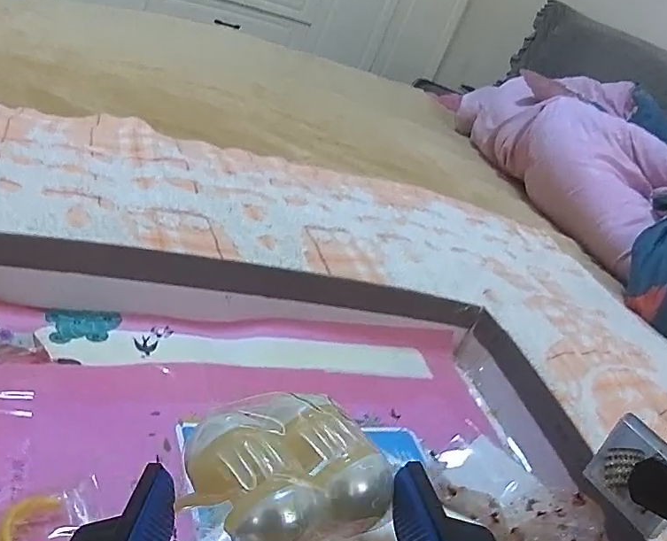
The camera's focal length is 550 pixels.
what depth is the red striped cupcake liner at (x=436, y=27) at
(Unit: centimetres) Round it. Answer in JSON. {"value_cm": null}
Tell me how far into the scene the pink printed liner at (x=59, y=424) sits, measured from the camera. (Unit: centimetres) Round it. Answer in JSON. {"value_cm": 19}
